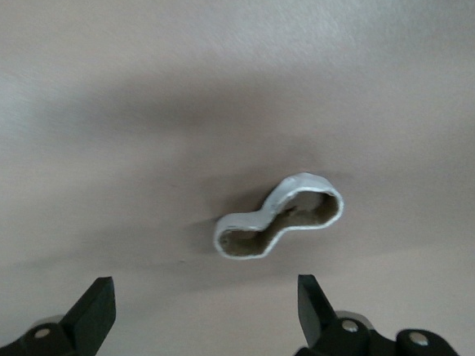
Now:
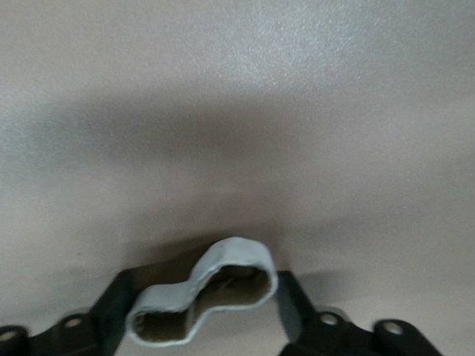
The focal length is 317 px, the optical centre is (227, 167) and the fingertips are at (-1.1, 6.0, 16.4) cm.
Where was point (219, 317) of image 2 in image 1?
[291, 236]
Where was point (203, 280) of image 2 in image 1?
[281, 204]
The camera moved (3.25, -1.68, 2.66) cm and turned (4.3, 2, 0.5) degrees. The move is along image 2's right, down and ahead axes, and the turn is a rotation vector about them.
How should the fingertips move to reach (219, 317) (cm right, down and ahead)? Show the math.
Match in image 1: (291, 236)
Lens distortion: small
Corrected for the turn = (291, 236) rotated by (-4.3, -2, -0.5) degrees = (281, 260)
Disparity in x = 281 - 219 = 62 px
Pixels from centre = 281 - 227 = 54 px
Depth = (focal length · move right - pixels from centre · move ahead) / disparity = (317 · 3.25 - 54 · 2.66) / 62 = (1030.25 - 143.64) / 62 = 886.61 / 62 = 14.3 cm
Right of the camera = (x - centre x) · depth / focal length = (219 - 227) · 14.3 / 317 = -0.4 cm
Down from the camera = (y - centre y) · depth / focal length = (317 - 167) · 14.3 / 317 = 6.8 cm
From the fingertips = (right, down, depth) - fingertips = (-0.4, 6.8, 14.3) - (-1.1, 6.0, 16.4) = (0.7, 0.8, -2.1) cm
Between the fingers? yes
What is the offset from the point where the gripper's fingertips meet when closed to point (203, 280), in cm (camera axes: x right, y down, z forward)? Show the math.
Match in image 1: (281, 204)
Lens distortion: small
Corrected for the turn = (281, 204) rotated by (-4.3, -2, -0.5) degrees = (271, 228)
Disparity in x = 271 - 203 = 68 px
Pixels from centre = 271 - 227 = 44 px
Depth = (focal length · move right - pixels from centre · move ahead) / disparity = (317 · 3.25 - 44 · 2.66) / 68 = (1030.25 - 117.04) / 68 = 913.21 / 68 = 13.4 cm
Right of the camera = (x - centre x) · depth / focal length = (203 - 227) · 13.4 / 317 = -1.0 cm
Down from the camera = (y - centre y) · depth / focal length = (280 - 167) · 13.4 / 317 = 4.8 cm
From the fingertips = (right, down, depth) - fingertips = (-1.0, 4.8, 13.4) - (-1.1, 6.0, 16.4) = (0.1, -1.2, -3.0) cm
Between the fingers? maybe
